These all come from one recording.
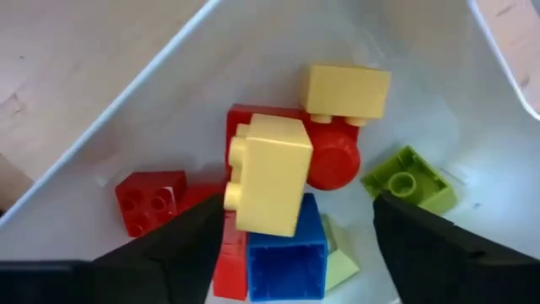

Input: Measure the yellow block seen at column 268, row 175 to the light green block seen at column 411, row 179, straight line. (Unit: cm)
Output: ~8.2 cm
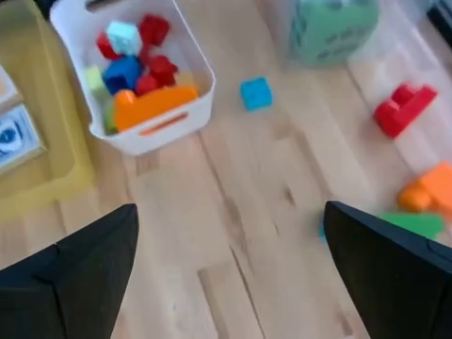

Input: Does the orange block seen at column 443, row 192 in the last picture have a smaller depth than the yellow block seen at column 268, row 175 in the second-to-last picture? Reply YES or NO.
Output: NO
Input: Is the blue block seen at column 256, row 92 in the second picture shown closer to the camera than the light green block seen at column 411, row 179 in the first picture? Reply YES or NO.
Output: NO
